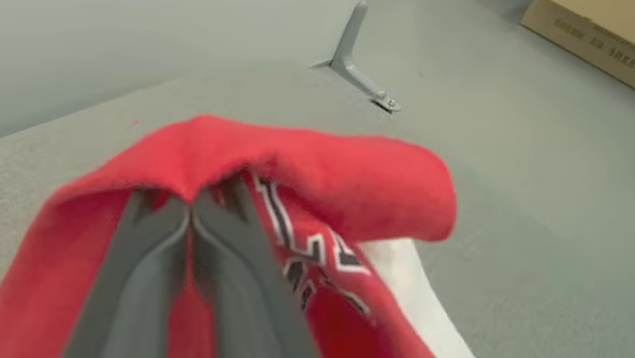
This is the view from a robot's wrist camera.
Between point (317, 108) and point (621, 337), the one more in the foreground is point (621, 337).
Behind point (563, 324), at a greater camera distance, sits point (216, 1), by 13.2 inches.
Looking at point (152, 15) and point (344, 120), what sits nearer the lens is point (344, 120).
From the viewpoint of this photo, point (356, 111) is 28.3 inches away.
